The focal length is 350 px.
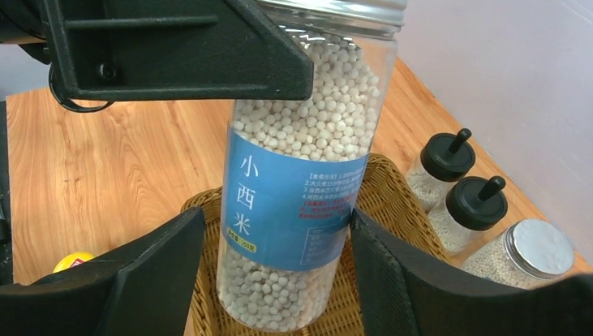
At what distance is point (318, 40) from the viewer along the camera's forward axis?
0.363 ft

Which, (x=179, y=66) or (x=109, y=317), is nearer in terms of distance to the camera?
(x=109, y=317)

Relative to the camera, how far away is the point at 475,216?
39.6cm

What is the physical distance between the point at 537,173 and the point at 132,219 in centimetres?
58.5

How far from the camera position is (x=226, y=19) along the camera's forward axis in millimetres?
106

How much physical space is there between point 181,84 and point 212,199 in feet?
1.085

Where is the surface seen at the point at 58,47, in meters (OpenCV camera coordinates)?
(-0.077, -0.039, 0.110)

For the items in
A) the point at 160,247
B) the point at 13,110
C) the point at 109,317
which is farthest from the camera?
the point at 13,110

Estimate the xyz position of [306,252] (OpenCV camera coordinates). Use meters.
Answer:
(0.004, 0.033, 0.137)

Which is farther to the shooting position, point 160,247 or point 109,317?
point 160,247

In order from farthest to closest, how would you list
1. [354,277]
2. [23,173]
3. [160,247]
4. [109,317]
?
1. [23,173]
2. [354,277]
3. [160,247]
4. [109,317]

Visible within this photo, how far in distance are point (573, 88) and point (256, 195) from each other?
19.16 inches

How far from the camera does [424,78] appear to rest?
2.185 ft

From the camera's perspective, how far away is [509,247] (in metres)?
0.341

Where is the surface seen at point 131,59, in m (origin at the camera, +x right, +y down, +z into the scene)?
(-0.058, -0.038, 0.121)

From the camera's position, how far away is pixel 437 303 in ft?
0.195

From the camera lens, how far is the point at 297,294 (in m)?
0.146

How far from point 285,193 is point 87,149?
0.515 meters

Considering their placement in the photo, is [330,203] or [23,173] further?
[23,173]

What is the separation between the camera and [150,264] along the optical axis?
9.2 cm

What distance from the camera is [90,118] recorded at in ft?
1.851

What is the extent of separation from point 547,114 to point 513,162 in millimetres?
96

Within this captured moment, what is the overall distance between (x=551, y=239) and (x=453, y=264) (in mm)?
149
